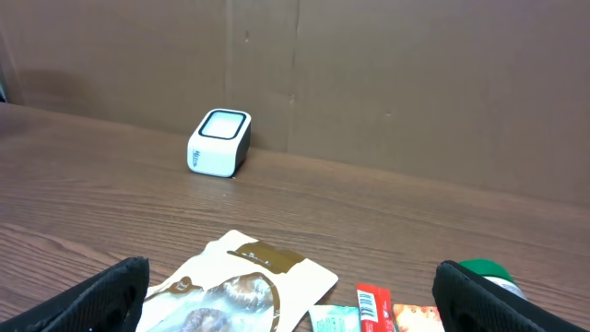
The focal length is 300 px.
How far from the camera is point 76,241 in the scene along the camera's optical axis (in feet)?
1.163

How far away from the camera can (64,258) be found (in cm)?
32.8

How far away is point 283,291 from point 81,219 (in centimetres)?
29.5

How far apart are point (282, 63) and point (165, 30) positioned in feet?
0.868

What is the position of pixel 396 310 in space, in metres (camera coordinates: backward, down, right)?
(-0.272, 0.134, 0.096)

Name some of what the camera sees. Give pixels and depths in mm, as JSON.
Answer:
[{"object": "brown cardboard wall", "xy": [370, 83], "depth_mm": 554}, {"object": "pouch", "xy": [239, 290], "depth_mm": 282}]

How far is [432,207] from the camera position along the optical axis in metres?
0.491

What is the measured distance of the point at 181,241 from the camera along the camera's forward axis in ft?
1.217

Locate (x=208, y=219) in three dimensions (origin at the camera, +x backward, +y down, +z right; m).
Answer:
(-0.414, 0.077, -0.116)

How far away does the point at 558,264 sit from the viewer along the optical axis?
1.265 feet

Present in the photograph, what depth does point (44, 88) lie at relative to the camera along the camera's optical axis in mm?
779

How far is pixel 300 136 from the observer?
0.631 m

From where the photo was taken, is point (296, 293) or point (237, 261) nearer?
point (296, 293)

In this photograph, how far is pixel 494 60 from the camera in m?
0.489

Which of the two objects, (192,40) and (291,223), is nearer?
(291,223)

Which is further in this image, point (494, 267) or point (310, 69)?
point (310, 69)

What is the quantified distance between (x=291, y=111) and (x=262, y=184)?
18.4 cm

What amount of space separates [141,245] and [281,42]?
423 millimetres
